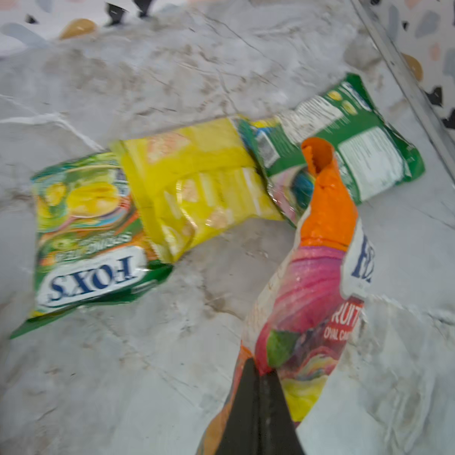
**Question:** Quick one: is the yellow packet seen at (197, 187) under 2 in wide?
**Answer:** No

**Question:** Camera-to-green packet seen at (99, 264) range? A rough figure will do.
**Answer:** About 9 in

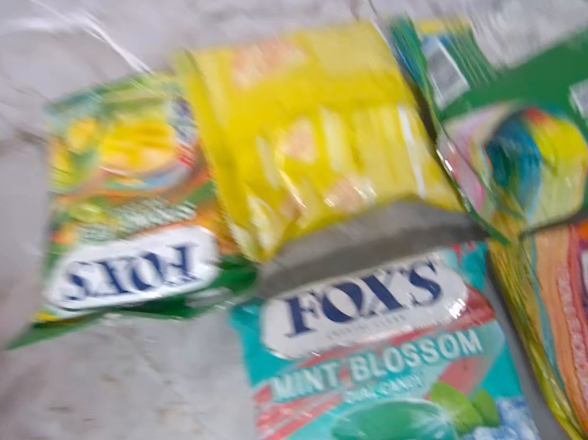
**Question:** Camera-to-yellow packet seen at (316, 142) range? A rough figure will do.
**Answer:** About 8 in

